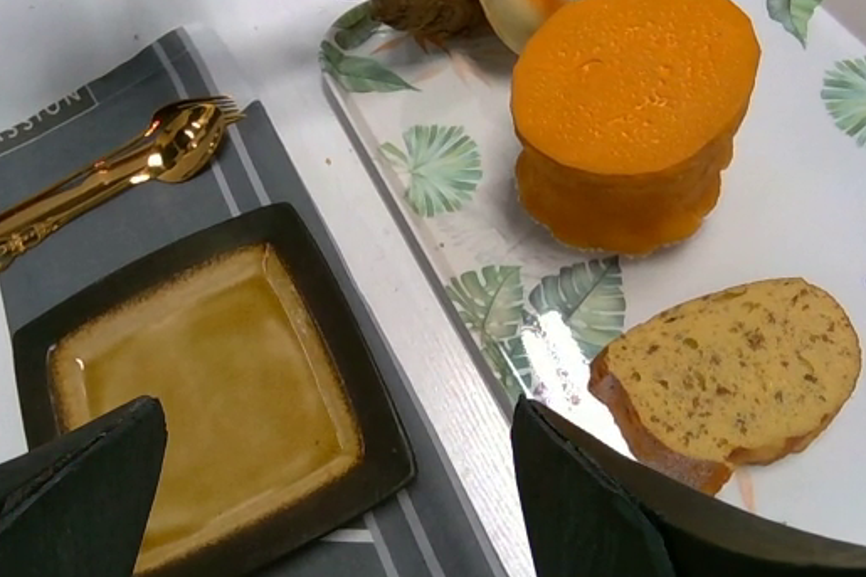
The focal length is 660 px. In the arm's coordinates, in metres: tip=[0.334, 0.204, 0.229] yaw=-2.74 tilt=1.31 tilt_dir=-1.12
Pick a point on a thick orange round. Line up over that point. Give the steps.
Thick orange round: at (634, 96)
Where the gripper would land: (419, 537)
Offset right in the picture: about 0.113 m
Offset up in the picture: about 0.185 m
Picture right, in the arm's axes = (cos(yaw), sin(yaw)) = (cos(-2.74), sin(-2.74)) = (-0.920, -0.391)
Picture up, in the arm's axes = (-sin(yaw), cos(yaw)) = (0.391, -0.920)
Move = offset right * picture right + offset up * picture up = 0.113 * (-0.920, -0.391) + 0.185 * (0.391, -0.920) = (-0.032, -0.214) m
Target = tip + move = (0.334, 0.204) + (-0.032, -0.214) = (0.302, -0.010) m
Distance to move = sqrt((-0.032)^2 + (-0.214)^2) = 0.216 m
Already lined up (within 0.02 m)? 0.216 >= 0.02, so no
